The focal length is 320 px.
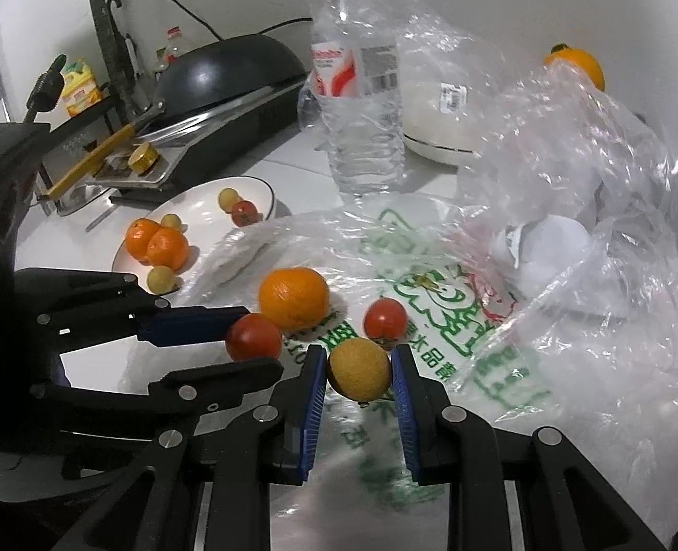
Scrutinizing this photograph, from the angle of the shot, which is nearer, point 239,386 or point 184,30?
point 239,386

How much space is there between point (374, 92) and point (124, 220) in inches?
15.97

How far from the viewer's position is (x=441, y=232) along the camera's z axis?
188 millimetres

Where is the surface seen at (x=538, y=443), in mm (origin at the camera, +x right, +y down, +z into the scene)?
(48, 42, 59)

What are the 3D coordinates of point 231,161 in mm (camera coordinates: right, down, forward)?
(-162, -169, 436)

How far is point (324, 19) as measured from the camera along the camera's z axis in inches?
7.35

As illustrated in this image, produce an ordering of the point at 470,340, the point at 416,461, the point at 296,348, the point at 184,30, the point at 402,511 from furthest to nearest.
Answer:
the point at 184,30, the point at 296,348, the point at 470,340, the point at 402,511, the point at 416,461

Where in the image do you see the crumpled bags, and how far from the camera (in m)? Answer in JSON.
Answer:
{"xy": [595, 149], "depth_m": 0.115}

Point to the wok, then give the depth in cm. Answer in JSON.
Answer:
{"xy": [228, 71], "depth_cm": 39.9}

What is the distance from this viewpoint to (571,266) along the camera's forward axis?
0.138 meters

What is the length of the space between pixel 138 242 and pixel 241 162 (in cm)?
22.6

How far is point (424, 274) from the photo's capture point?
0.218 m

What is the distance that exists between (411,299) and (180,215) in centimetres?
27.2

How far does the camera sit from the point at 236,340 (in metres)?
0.146

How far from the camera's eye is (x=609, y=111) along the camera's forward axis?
107 millimetres

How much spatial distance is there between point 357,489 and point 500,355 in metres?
0.107

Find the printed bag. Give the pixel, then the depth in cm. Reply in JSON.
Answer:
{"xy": [414, 294], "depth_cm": 21.2}

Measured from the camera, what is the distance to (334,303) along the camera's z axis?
0.218m

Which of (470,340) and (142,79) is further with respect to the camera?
(142,79)

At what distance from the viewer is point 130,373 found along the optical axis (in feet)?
0.561
